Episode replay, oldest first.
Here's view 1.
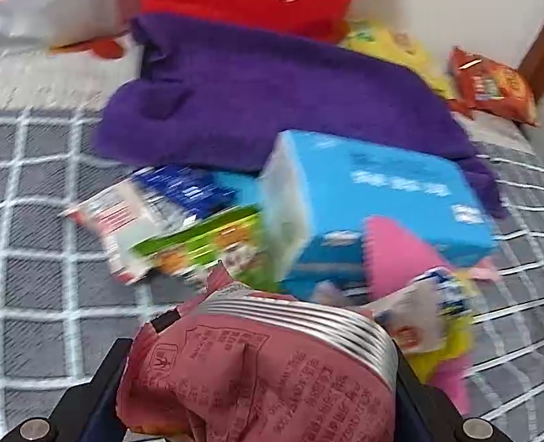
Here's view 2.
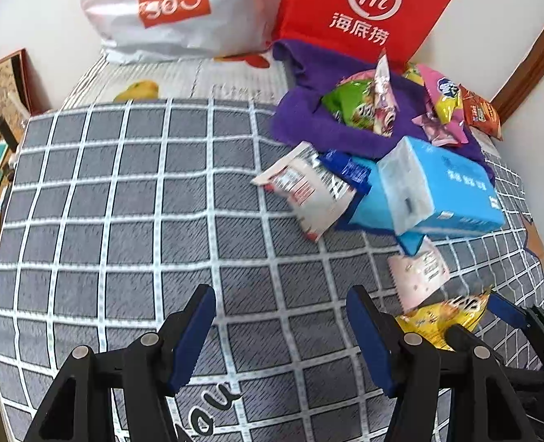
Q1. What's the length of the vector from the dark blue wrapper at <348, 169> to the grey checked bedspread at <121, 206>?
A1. About 0.186 meters, straight-line.

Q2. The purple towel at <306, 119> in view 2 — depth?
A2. I'd say 0.215 meters.

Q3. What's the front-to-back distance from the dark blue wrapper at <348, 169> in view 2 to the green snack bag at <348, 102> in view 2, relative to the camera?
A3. Estimated 0.030 meters.

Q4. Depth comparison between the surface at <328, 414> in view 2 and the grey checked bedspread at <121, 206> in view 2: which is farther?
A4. The grey checked bedspread at <121, 206> in view 2 is deeper.

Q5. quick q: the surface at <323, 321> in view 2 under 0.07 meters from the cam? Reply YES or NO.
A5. NO

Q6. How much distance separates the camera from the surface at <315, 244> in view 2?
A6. About 0.199 meters from the camera.

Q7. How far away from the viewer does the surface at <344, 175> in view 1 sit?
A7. Estimated at 0.254 meters.

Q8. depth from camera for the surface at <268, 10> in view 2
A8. Roughly 0.284 meters from the viewpoint.

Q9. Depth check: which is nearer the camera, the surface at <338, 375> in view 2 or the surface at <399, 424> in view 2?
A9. It's the surface at <399, 424> in view 2.

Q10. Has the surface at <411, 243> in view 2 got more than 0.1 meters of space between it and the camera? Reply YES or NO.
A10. YES

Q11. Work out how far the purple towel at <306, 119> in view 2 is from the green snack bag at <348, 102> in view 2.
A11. 0.057 meters or so.

